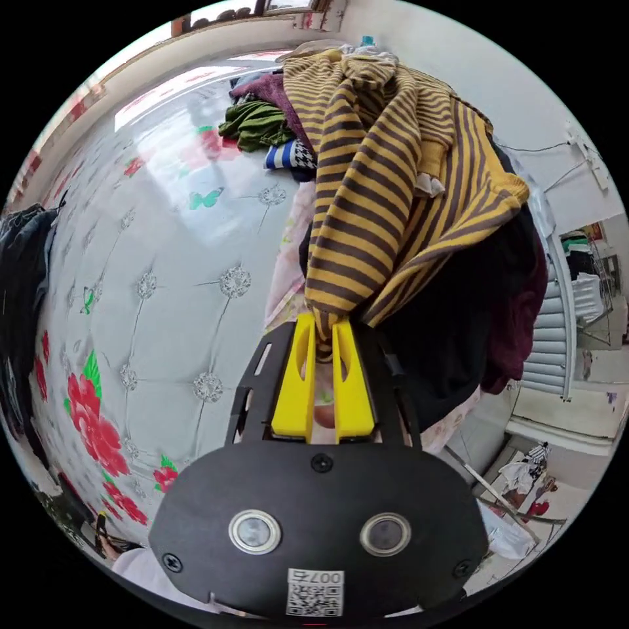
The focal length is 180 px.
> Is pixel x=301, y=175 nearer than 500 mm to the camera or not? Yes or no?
yes
